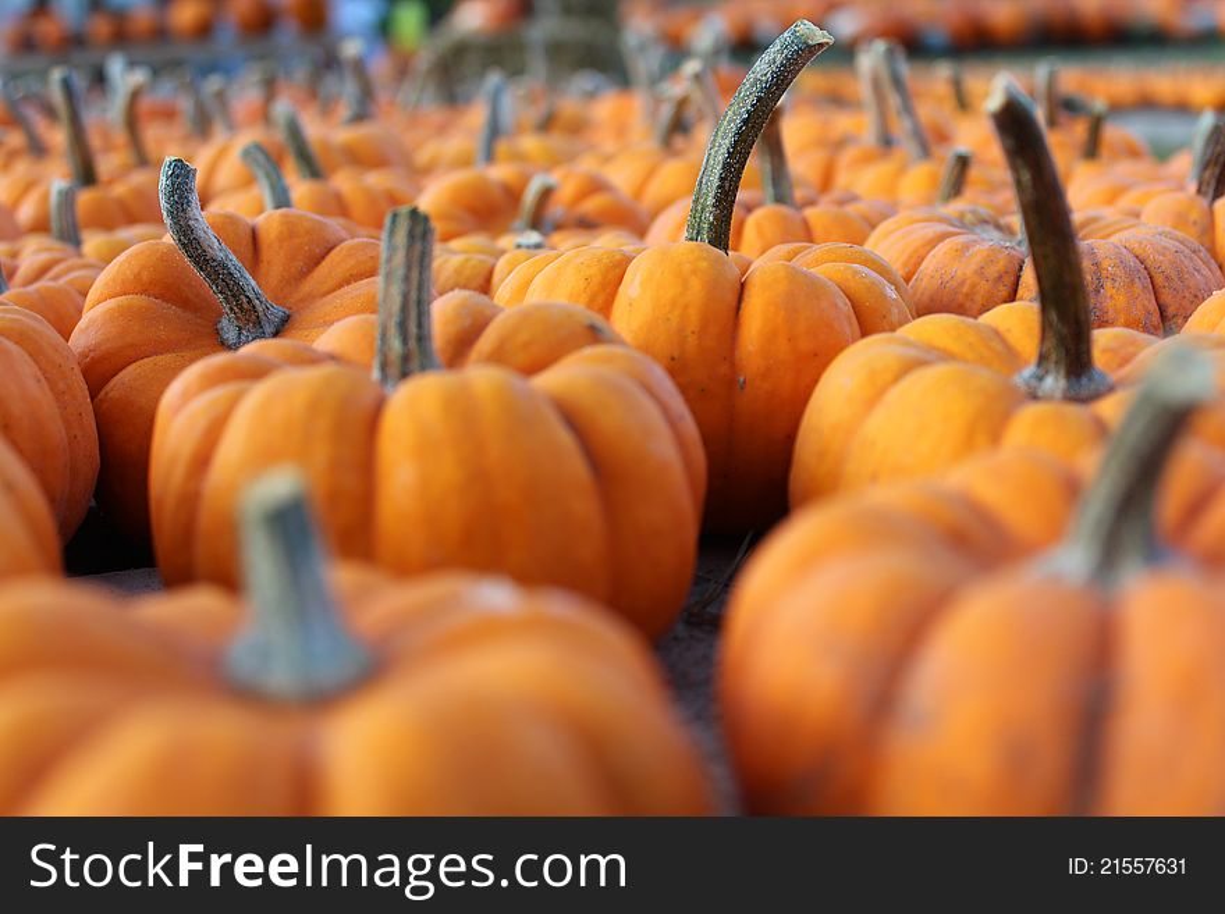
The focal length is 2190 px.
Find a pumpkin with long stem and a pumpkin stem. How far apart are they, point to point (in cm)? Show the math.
Pumpkin with long stem: at (446, 447), depth ≈ 31.3 cm
Pumpkin stem: at (1048, 252), depth ≈ 34.0 cm
Gap across the image ≈ 9.7 cm
Depth gap = 34.0 - 31.3 = 2.7 cm
Distance = √(gap across the image² + depth gap²) = √(9.7² + 2.7²) = 10.1 cm
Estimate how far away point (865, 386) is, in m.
0.35
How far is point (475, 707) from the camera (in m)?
0.25
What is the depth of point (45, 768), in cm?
24.8
